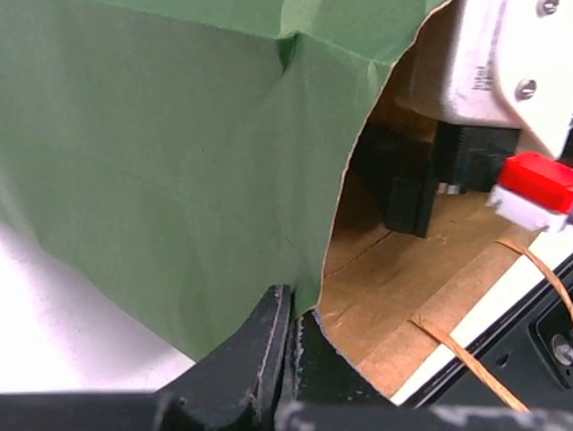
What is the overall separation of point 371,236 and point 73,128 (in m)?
0.134

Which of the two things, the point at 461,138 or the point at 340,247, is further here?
the point at 340,247

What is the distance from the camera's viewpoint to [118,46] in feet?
0.520

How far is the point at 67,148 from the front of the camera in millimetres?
203

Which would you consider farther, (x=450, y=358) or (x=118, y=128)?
(x=450, y=358)

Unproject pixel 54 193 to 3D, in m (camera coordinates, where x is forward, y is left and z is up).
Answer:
(0.225, 0.096, 0.009)

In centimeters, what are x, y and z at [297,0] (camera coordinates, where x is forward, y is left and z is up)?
(12.3, -0.3, 4.9)

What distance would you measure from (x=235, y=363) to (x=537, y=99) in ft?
0.322

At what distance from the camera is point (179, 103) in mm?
150

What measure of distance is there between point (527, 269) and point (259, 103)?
47.1cm

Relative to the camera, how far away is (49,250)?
25.3 cm

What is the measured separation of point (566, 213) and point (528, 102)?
0.029 meters

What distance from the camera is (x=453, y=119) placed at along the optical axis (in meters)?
0.135

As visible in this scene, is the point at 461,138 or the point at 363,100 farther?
the point at 461,138

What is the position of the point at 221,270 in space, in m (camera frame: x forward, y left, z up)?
(0.164, 0.020, -0.017)

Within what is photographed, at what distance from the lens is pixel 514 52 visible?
0.407 ft

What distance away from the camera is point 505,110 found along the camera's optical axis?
132 mm

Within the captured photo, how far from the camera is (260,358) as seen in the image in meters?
0.093

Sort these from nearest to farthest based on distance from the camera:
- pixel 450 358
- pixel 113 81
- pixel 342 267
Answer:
pixel 113 81 → pixel 342 267 → pixel 450 358

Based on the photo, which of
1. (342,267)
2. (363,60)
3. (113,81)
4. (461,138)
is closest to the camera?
(363,60)

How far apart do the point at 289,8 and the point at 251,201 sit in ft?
0.161

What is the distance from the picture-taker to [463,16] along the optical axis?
123 mm

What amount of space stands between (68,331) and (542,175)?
257mm
